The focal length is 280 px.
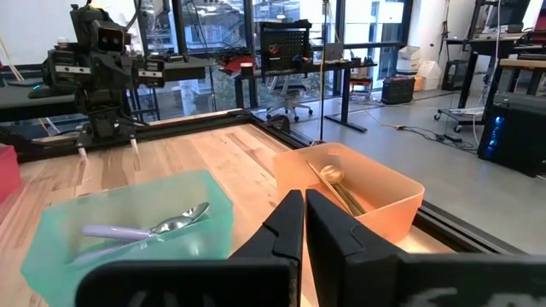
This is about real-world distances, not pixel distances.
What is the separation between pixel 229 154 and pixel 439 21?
5756 mm

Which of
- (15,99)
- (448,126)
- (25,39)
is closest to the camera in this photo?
(15,99)

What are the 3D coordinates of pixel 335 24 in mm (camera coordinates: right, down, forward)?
(923, -2093, 4437)

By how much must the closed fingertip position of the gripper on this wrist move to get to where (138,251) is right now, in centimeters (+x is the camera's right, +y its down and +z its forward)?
(-14.2, 7.4, 15.0)

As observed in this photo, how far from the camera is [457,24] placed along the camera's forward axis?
4.839 metres

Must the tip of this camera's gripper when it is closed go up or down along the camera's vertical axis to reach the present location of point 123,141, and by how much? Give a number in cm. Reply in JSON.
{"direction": "up", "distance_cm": 4.8}

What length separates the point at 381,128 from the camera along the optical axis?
11.012 feet

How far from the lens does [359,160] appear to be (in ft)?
1.382

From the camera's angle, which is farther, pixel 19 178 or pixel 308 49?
pixel 308 49

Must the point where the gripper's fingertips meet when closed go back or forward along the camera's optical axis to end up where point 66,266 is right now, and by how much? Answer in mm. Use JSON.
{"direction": "forward", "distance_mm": 122}

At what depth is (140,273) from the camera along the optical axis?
3.4 cm

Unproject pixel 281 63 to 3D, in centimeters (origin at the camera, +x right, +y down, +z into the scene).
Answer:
(2.5, -79.2, 241.4)

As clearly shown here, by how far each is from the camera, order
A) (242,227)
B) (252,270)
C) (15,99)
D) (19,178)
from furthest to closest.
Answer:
(15,99)
(19,178)
(242,227)
(252,270)

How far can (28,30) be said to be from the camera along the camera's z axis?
2.366 m

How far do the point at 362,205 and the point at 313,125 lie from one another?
10.268 feet

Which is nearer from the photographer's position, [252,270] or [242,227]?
[252,270]

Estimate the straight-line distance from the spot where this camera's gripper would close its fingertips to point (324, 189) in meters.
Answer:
0.336

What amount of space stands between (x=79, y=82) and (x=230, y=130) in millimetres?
361

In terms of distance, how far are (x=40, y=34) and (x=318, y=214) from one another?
330.8 centimetres

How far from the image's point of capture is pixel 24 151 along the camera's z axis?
23.10 inches

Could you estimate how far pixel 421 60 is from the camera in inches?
201.74

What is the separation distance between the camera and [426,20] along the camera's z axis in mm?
4887

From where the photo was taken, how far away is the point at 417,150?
270.5cm

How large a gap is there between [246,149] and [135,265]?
23.42 inches

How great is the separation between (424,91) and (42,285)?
578.2cm

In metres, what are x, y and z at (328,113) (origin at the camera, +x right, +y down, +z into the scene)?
(0.688, -0.560, 3.835)

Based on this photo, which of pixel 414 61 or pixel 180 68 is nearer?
pixel 180 68
